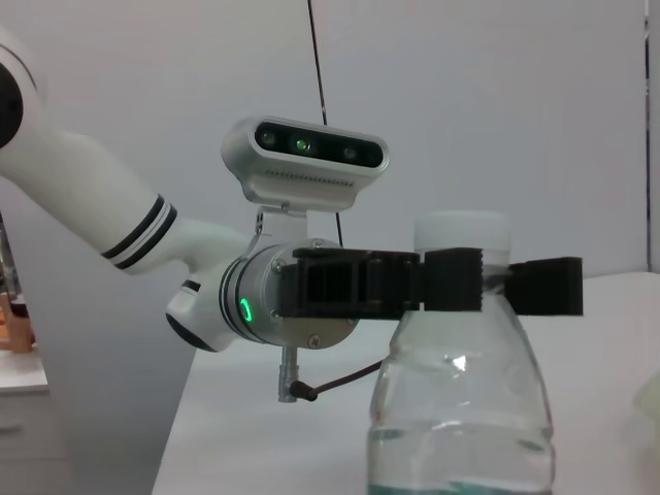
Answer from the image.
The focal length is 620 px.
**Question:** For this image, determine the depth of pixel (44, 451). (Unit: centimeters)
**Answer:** Pixel (44, 451) sits about 121.0 cm away.

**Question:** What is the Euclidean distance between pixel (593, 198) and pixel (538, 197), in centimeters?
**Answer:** Just about 7.1 cm.

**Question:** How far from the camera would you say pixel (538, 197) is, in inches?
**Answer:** It's roughly 31.7 in from the lens.

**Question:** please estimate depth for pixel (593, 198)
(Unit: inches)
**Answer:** Depth: 31.9 in.

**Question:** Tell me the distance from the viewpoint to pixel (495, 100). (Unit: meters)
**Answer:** It's roughly 0.769 m from the lens.

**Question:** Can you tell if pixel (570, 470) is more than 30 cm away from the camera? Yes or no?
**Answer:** Yes

